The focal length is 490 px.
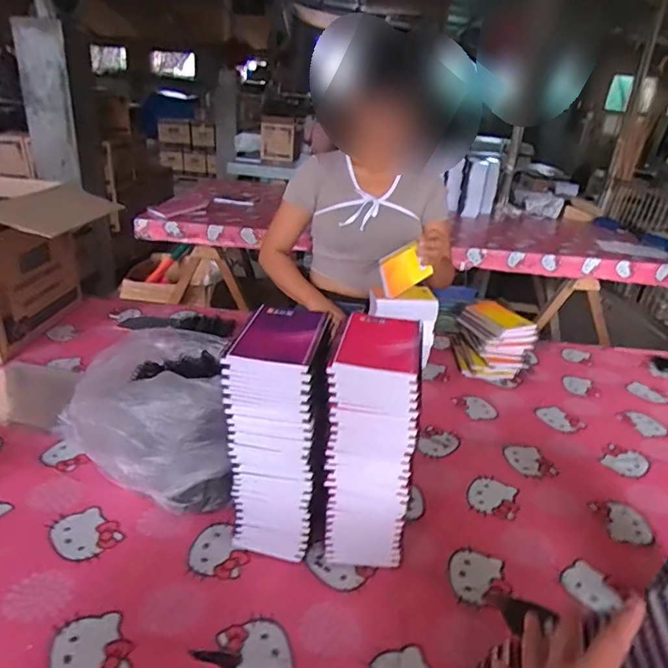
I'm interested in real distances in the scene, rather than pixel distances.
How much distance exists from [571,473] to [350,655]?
48.7 centimetres

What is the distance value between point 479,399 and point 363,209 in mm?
547

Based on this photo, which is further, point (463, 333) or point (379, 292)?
point (463, 333)

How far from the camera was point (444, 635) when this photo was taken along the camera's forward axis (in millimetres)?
535

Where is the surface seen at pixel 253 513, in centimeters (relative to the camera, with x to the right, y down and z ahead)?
(-9.5, 21.3, 58.6)

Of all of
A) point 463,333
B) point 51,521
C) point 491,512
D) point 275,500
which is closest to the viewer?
point 275,500

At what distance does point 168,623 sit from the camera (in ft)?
1.726

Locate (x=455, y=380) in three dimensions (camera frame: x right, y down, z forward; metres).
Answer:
(0.264, 0.101, 1.065)

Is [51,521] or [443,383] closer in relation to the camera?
[51,521]

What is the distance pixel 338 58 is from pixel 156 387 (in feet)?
2.520

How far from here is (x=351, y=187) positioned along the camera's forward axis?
47.72 inches

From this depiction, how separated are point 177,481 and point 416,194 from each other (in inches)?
36.88

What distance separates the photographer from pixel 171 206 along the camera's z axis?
2629 mm

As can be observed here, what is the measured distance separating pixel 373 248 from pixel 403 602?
0.881m

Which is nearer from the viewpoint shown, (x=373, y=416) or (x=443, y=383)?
(x=373, y=416)

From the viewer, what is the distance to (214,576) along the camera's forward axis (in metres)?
0.583

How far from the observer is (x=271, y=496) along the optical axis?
566 millimetres

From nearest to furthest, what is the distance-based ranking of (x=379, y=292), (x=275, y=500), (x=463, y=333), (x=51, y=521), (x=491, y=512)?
(x=275, y=500) < (x=51, y=521) < (x=491, y=512) < (x=379, y=292) < (x=463, y=333)

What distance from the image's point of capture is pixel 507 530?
0.684 m

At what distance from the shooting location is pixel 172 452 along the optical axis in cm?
63.6

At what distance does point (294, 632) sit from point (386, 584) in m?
0.124

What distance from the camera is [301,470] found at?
53.5 centimetres

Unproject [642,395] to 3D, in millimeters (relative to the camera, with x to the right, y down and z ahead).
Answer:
(675, 134, 1077)
